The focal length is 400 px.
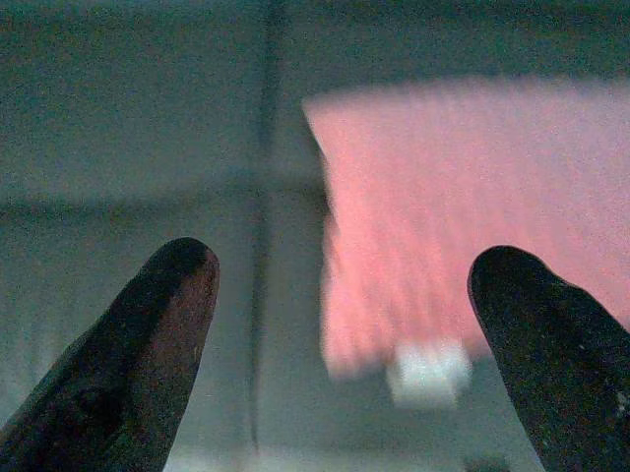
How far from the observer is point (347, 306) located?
0.297 m

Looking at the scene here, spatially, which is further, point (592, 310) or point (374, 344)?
point (374, 344)

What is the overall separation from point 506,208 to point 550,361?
246 millimetres

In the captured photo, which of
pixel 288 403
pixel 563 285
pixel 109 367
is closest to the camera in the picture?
pixel 109 367

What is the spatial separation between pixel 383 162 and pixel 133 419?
30.5 centimetres

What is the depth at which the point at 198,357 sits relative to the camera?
0.300 feet

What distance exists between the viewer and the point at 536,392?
0.248ft

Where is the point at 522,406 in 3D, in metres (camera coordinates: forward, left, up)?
(0.080, -0.041, -0.034)

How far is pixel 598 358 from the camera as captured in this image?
0.062m

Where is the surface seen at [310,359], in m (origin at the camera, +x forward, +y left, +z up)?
(0.282, 0.007, -0.087)

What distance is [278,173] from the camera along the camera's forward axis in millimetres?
348

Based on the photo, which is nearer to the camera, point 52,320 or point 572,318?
point 572,318

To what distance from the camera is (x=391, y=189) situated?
0.329m

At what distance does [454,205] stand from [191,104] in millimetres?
253

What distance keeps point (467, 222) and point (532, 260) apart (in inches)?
8.62

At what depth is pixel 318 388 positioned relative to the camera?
28.0 cm

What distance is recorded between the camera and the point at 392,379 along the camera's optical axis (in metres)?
0.281

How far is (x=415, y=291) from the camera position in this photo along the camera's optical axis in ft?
0.972

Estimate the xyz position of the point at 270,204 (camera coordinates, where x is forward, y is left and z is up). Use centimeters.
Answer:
(33.4, 4.2, 2.8)

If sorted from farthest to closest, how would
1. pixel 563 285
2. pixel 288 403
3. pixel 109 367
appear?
1. pixel 288 403
2. pixel 563 285
3. pixel 109 367

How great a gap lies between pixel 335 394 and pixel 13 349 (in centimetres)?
22.7

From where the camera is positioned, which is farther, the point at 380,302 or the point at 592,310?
the point at 380,302

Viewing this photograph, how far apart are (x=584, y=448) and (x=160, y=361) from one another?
71 millimetres
